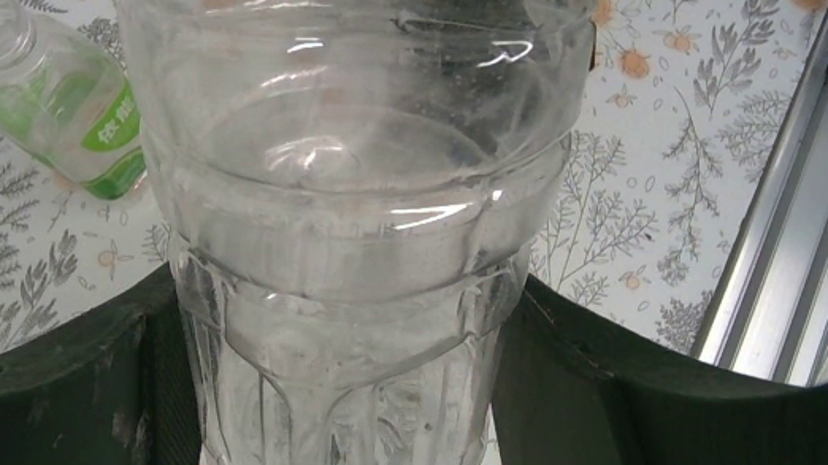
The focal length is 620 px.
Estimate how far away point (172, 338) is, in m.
0.108
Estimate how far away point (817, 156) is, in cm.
39.1
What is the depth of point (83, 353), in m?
0.082
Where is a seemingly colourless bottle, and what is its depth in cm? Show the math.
Location: (56, 94)
Endpoints: (14, 142), (86, 39)
Size in pixels = sqrt((86 - 14)^2 + (142 - 39)^2) = 126 px
True size: about 5.8 cm
Distance from the camera = focal length * true size / size in pixels = 620 * 5.8 / 126 = 28.5 cm
